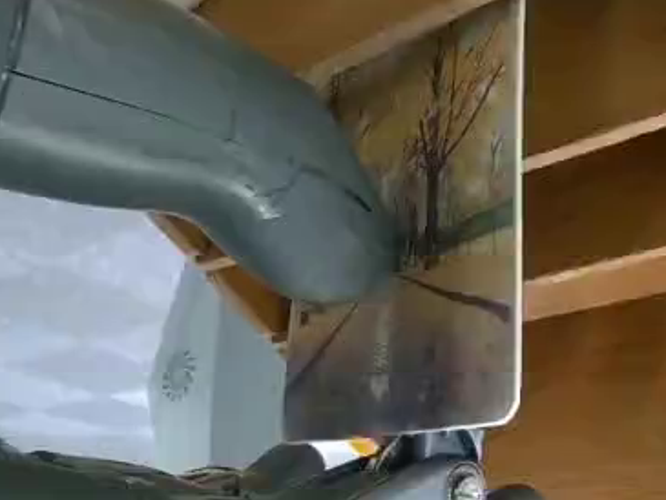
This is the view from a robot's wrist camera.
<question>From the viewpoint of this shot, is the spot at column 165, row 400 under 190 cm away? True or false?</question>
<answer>True</answer>
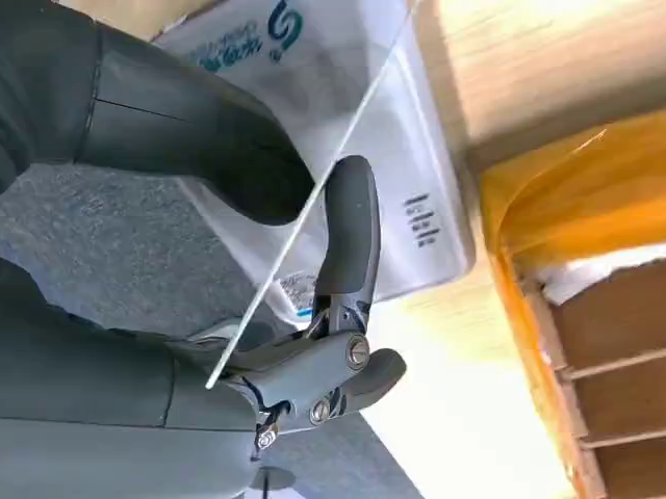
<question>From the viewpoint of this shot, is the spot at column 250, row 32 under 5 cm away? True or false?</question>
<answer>False</answer>
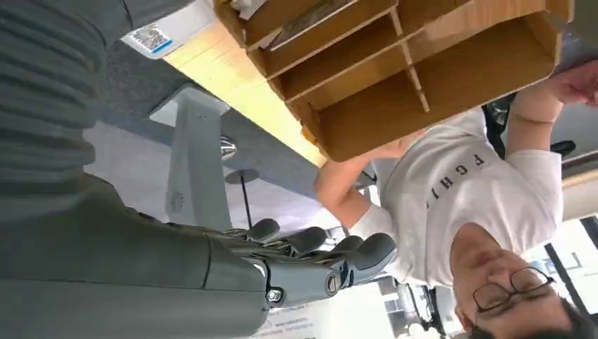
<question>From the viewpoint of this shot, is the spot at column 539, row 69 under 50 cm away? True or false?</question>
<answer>True</answer>
